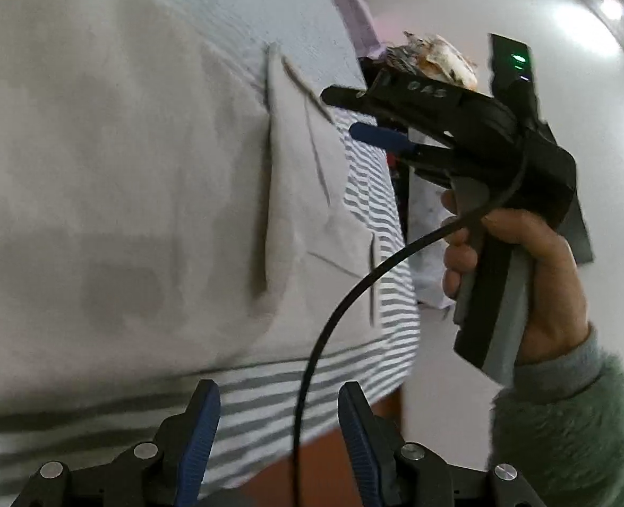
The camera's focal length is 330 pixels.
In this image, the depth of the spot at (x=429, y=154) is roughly 240 mm.
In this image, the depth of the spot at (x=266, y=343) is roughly 225 mm.
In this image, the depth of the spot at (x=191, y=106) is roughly 197 mm.
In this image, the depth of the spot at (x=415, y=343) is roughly 703 mm.
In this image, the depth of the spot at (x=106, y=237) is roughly 130 mm.
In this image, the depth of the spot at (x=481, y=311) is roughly 170 mm.
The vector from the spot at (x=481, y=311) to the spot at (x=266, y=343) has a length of 147 mm.
